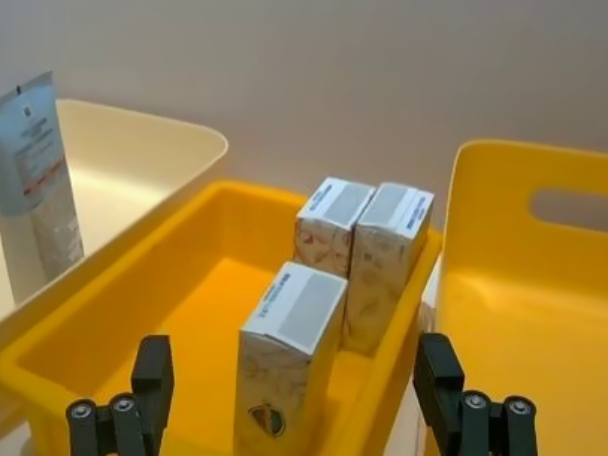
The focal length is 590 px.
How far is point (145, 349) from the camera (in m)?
0.164
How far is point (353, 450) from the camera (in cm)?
24.8
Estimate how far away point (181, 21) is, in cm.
51.7
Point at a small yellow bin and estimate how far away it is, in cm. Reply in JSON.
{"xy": [194, 277], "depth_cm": 44.9}
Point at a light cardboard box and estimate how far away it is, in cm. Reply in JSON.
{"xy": [392, 232], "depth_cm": 34.0}
